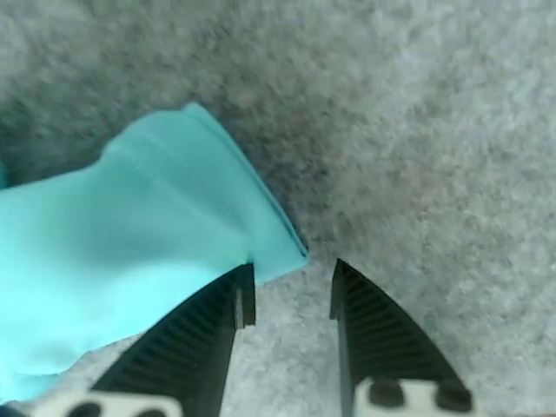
What distance is the teal shirt at (131, 226) from the camera at? I need it in inches. Number only.
4.7
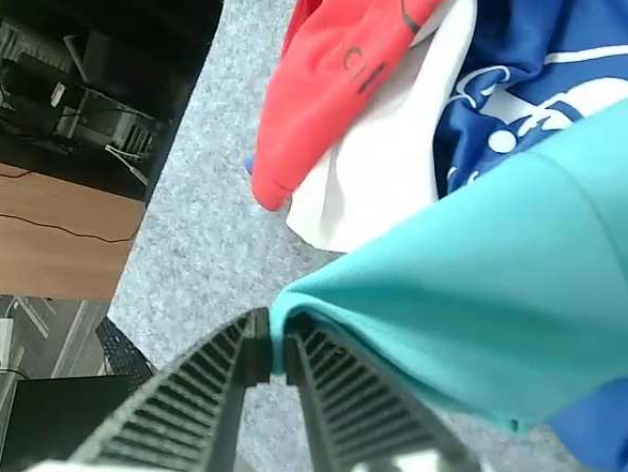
What distance is the spot at pixel (373, 301) from the camera at? I need it in inches. Number only.
5.2
